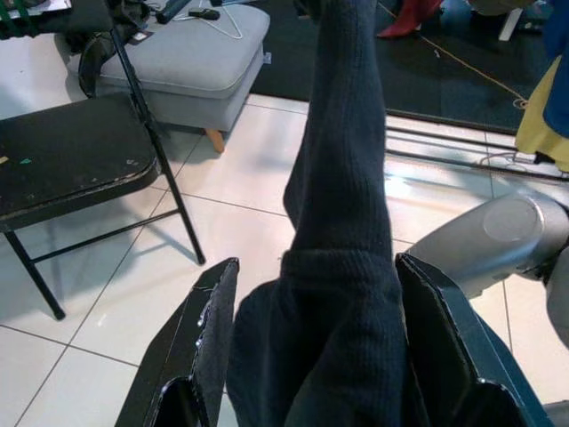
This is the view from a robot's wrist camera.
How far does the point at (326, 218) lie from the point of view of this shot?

about 10.0 cm

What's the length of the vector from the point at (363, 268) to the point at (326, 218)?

about 2.0 cm

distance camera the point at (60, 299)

about 88.3 cm

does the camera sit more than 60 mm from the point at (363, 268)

yes

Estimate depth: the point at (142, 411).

about 6.1 cm

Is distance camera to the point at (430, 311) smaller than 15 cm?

yes

